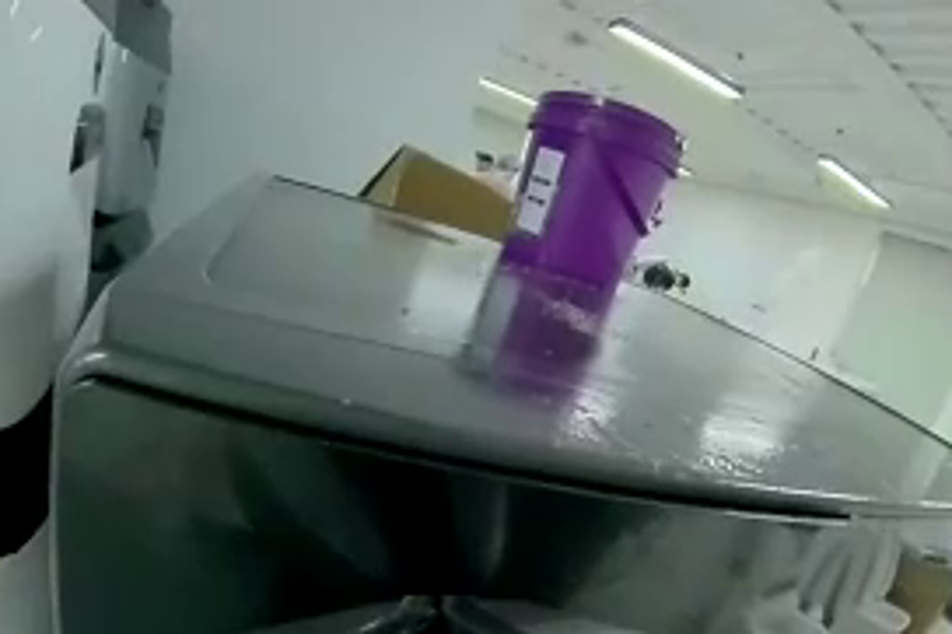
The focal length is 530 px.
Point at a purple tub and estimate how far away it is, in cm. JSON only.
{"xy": [596, 162], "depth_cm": 48.0}
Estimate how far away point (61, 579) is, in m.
0.091
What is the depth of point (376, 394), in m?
0.105
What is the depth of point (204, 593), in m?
0.100
